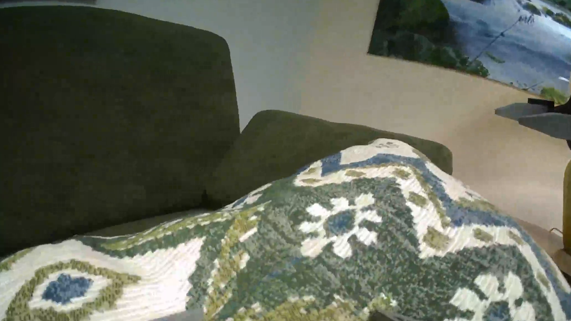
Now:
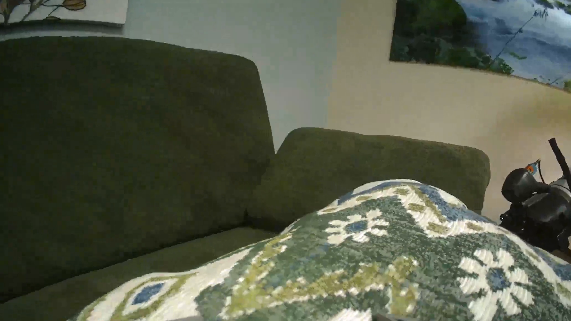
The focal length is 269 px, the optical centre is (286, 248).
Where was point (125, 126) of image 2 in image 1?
[80, 95]
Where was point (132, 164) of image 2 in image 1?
[84, 136]
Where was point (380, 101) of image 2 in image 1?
[356, 94]
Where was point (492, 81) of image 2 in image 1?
[469, 83]
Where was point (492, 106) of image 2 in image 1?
[465, 107]
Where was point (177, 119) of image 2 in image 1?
[136, 92]
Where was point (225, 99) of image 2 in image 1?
[191, 75]
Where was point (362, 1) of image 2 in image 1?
out of view
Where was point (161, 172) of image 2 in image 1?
[114, 145]
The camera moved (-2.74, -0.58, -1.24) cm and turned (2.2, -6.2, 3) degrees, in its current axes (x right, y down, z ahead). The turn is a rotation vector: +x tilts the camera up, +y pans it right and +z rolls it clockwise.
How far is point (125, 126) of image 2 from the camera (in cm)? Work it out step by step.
In image 1: (80, 95)
Lens distortion: too large to triangulate
Depth ≈ 44.2 cm
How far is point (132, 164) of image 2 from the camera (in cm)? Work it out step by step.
In image 1: (84, 136)
Lens distortion: too large to triangulate
Depth ≈ 45.6 cm
